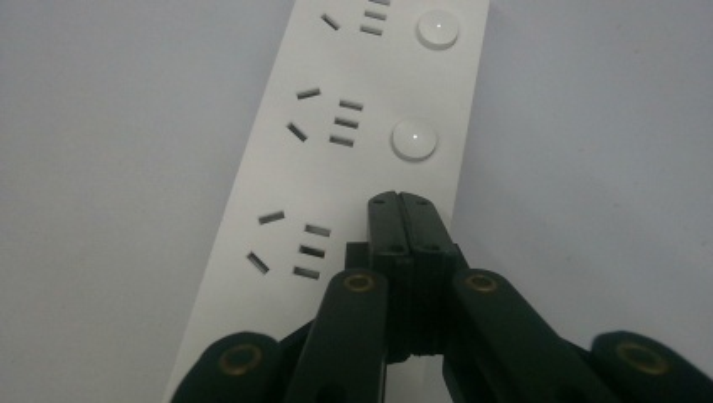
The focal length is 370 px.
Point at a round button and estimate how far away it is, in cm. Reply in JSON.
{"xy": [436, 31], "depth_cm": 13.2}
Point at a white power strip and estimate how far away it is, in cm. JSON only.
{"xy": [360, 130], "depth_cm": 12.1}
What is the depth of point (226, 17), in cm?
16.3
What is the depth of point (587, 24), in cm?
17.5
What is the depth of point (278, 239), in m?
0.11
